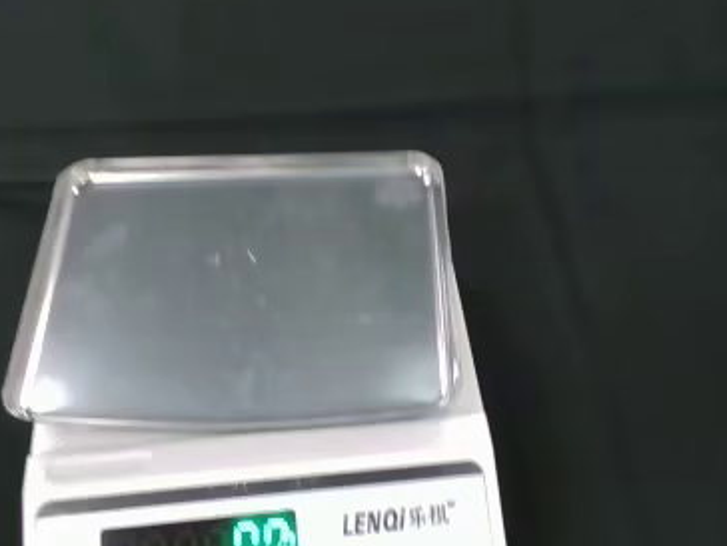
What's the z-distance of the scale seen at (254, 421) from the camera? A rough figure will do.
About 0.48 metres.
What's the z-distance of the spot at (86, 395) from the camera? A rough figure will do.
About 0.49 metres.
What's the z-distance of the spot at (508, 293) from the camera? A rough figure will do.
About 0.62 metres.
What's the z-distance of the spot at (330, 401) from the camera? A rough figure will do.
About 0.49 metres.
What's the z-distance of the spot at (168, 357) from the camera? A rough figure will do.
About 0.50 metres.
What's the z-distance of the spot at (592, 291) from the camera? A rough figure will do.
About 0.62 metres.
